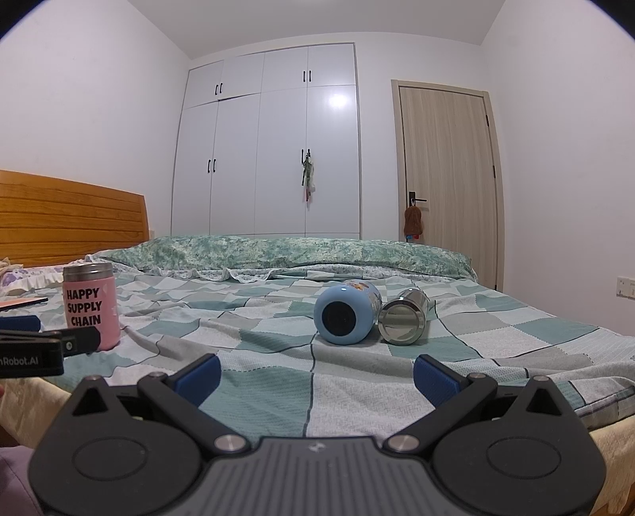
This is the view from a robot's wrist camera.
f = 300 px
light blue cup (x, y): column 346, row 314
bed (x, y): column 516, row 341
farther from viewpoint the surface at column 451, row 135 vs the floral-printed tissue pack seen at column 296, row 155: no floral-printed tissue pack visible
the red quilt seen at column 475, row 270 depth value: red quilt not found
